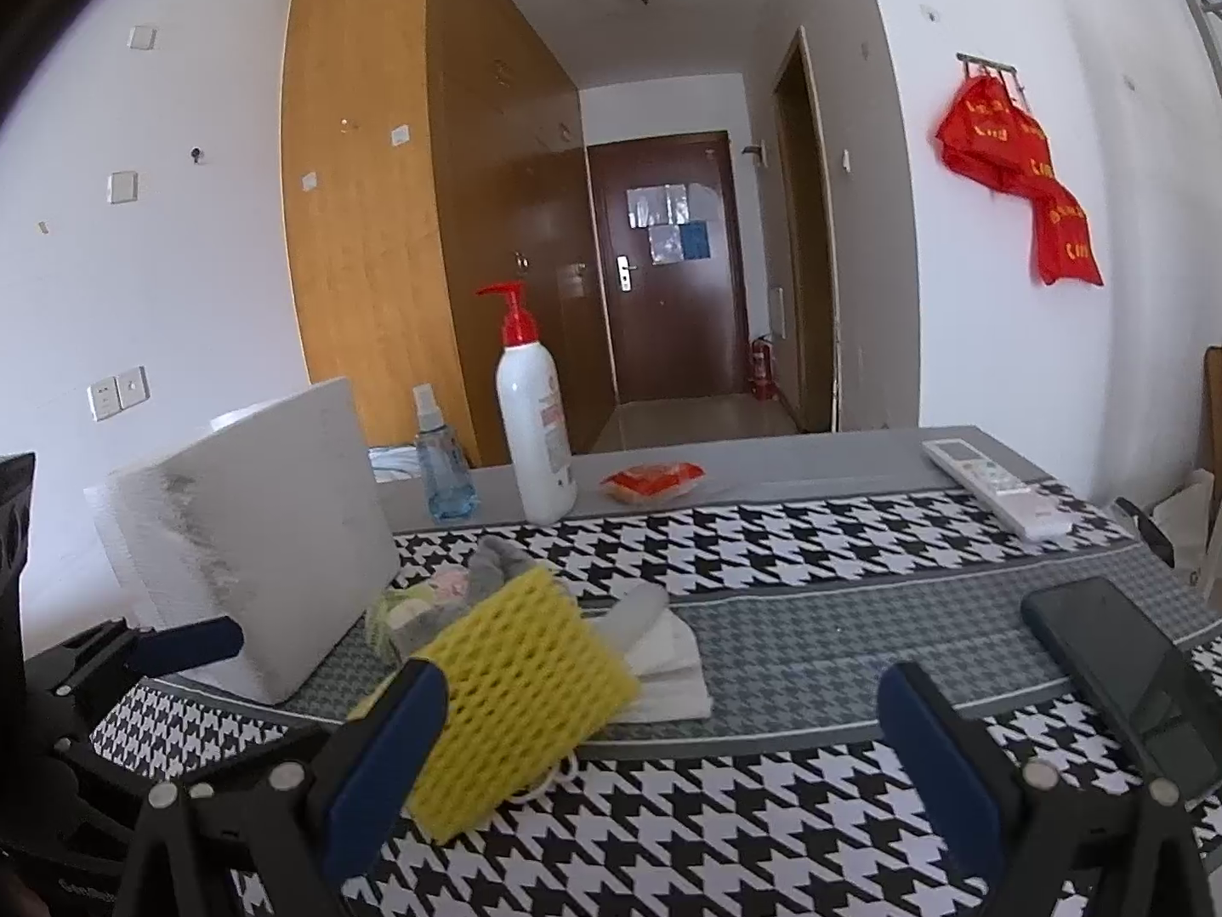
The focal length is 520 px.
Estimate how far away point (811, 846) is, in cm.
15.5
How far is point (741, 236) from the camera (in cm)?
334.6
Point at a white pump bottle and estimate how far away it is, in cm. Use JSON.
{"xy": [538, 438], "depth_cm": 39.6}
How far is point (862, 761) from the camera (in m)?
0.19
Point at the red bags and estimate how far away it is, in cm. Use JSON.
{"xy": [1027, 183], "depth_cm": 86.2}
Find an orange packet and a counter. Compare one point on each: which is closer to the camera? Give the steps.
Orange packet: pixel (653, 481), depth ≈ 42.4 cm
Counter: pixel (747, 872), depth ≈ 15.0 cm
Compare the depths: 15.0 < 42.4
Closer to the camera: counter
